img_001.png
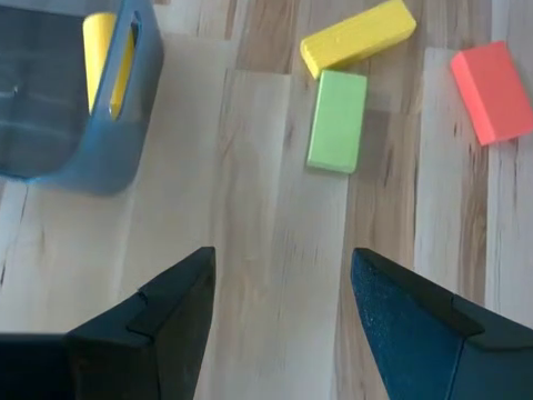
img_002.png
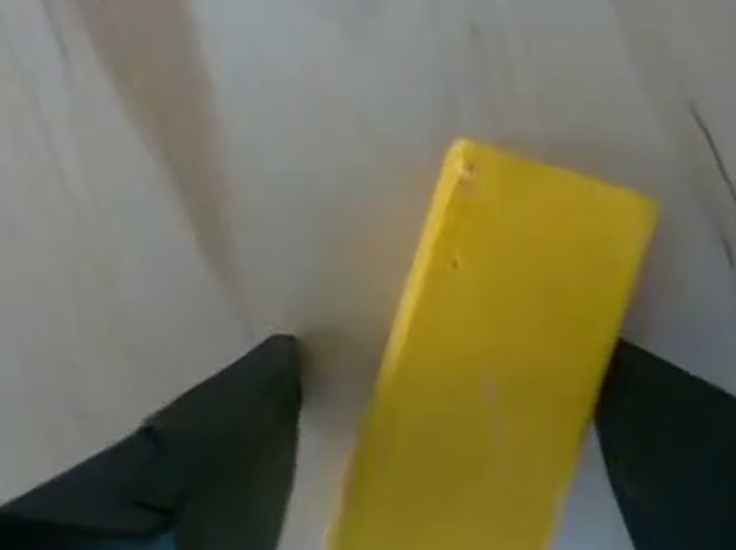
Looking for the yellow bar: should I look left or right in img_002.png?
right

